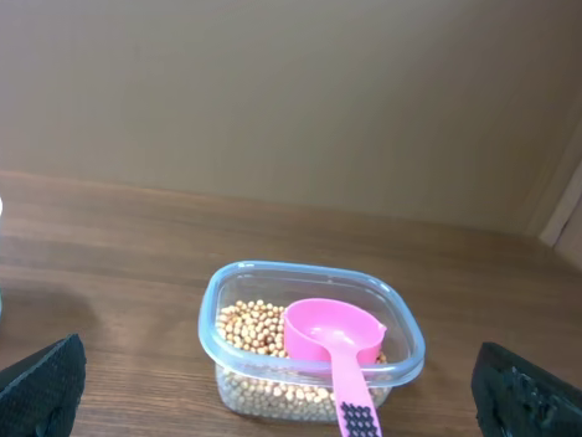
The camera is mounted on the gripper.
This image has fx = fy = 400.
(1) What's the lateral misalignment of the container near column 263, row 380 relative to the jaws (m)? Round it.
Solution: left 0.01 m
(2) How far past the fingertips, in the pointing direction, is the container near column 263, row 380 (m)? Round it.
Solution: 0.12 m
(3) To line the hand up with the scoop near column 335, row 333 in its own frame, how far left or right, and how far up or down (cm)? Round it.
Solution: right 4 cm; down 16 cm
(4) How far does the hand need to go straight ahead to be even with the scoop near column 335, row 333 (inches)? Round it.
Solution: 7 in
